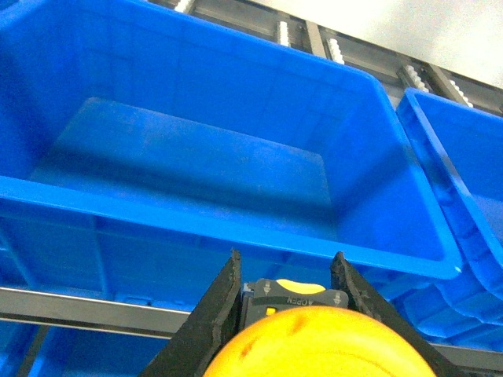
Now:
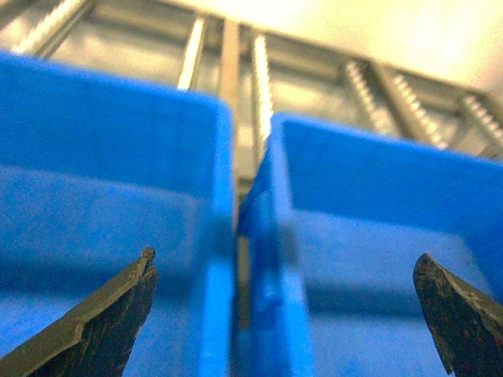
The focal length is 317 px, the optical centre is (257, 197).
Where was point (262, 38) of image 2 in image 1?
[335, 40]
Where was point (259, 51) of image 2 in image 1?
[335, 50]
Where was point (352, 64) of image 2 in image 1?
[411, 67]
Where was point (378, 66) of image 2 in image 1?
[434, 70]
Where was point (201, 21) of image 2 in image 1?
[285, 22]
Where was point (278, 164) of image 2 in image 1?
[420, 121]
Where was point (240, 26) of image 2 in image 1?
[318, 28]
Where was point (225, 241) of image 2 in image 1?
[409, 159]
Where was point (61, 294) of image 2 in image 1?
[249, 209]
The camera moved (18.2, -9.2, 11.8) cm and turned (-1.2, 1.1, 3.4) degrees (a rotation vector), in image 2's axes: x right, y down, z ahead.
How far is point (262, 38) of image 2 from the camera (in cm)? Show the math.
In image 1: (335, 40)
Lens distortion: small
Corrected for the turn = (335, 40) rotated by (1.2, -1.1, -3.4) degrees = (320, 28)
Disparity in x = 320 - 262 = 58 px
Pixels from centre = 320 - 257 = 63 px
Depth = (focal length × move right - pixels from centre × move ahead) / disparity = (317 × 18.2 - 63 × 11.8) / 58 = (5769.4 - 743.4) / 58 = 5026 / 58 = 86.7 cm
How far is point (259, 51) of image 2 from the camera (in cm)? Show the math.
In image 1: (335, 50)
Lens distortion: small
Corrected for the turn = (335, 50) rotated by (1.2, -1.1, -3.4) degrees = (320, 38)
Disparity in x = 320 - 259 = 61 px
Pixels from centre = 320 - 257 = 63 px
Depth = (focal length × move right - pixels from centre × move ahead) / disparity = (317 × 18.2 - 63 × 11.8) / 61 = (5769.4 - 743.4) / 61 = 5026 / 61 = 82.4 cm
